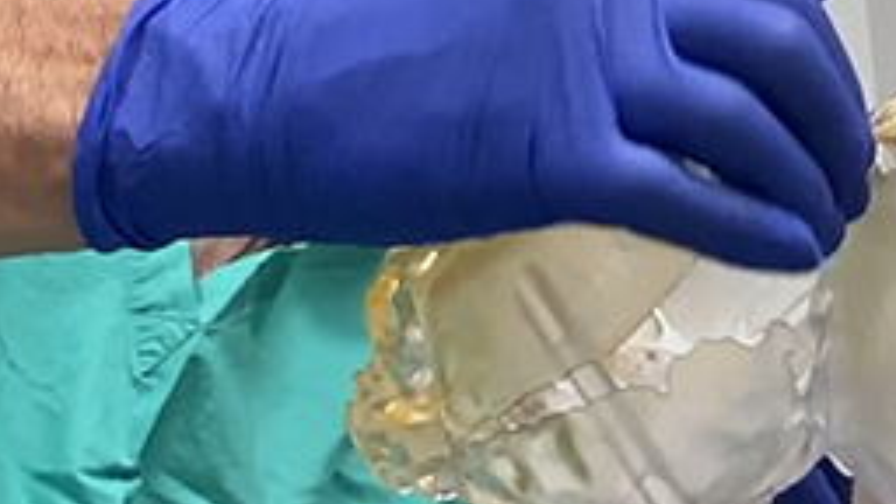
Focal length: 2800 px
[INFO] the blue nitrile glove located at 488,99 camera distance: 27 inches.
